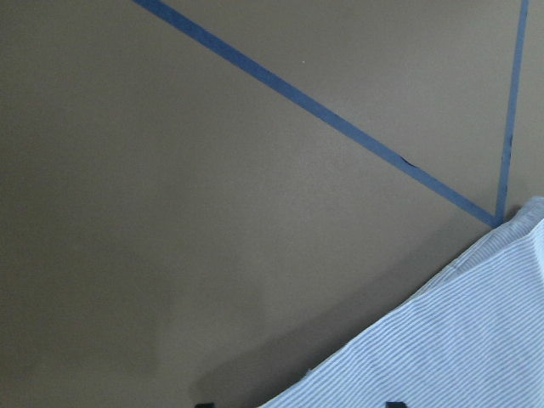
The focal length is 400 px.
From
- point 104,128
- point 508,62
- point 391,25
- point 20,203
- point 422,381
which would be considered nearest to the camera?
point 20,203

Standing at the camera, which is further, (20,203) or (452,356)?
(452,356)

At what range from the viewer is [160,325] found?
18.3 centimetres

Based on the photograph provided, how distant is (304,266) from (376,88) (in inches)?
5.40

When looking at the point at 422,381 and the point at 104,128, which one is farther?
the point at 422,381

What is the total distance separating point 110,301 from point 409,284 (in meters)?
0.17

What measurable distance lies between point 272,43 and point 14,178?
0.16m

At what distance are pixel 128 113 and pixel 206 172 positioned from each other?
0.05 metres

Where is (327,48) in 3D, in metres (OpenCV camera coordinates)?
(0.037, -0.105, 0.263)

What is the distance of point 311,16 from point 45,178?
192 millimetres

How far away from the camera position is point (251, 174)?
0.719 feet

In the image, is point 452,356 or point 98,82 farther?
point 452,356

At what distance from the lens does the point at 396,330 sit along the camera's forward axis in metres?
0.22

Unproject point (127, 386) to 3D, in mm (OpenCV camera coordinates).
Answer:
(-63, 79, 172)

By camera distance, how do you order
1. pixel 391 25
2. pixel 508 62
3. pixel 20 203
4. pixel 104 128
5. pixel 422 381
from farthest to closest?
pixel 508 62 > pixel 391 25 > pixel 422 381 > pixel 104 128 > pixel 20 203

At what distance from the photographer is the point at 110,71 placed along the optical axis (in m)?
0.20

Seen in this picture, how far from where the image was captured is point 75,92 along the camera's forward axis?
7.43 inches

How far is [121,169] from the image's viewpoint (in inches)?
7.50

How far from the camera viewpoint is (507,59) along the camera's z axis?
1.160 feet

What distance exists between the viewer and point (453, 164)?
0.29 metres

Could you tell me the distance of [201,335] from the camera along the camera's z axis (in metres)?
0.19

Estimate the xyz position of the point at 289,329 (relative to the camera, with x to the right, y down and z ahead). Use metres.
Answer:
(0.009, 0.065, 0.209)

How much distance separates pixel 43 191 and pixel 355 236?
16.7 centimetres
